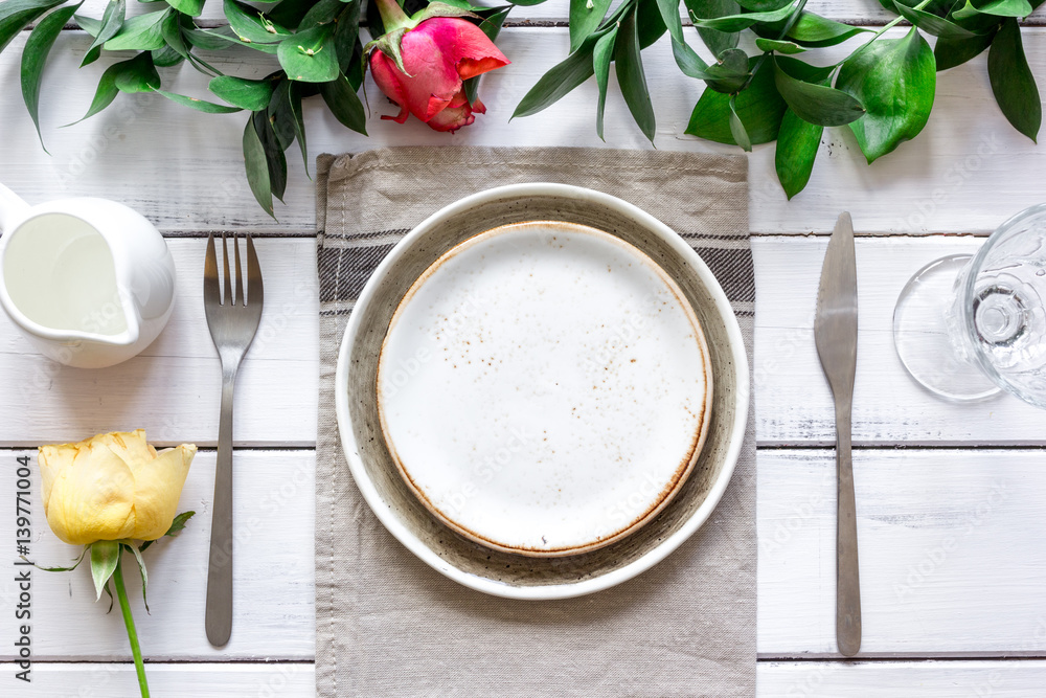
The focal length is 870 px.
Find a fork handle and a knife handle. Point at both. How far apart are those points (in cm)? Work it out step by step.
Fork handle: pixel (222, 525), depth: about 43.3 cm
Knife handle: pixel (846, 541), depth: about 43.6 cm
Gap across the image: about 31.1 cm
Depth gap = 43.6 - 43.3 = 0.3 cm
Total distance = sqrt(gap across the image^2 + depth gap^2) = sqrt(31.1^2 + 0.3^2) = 31.1 cm
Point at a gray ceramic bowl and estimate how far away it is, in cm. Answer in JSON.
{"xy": [386, 470], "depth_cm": 43.2}
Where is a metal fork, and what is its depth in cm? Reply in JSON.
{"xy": [231, 353], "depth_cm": 44.3}
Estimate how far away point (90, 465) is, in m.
0.41
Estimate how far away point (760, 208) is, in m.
0.45
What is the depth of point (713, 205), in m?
0.45
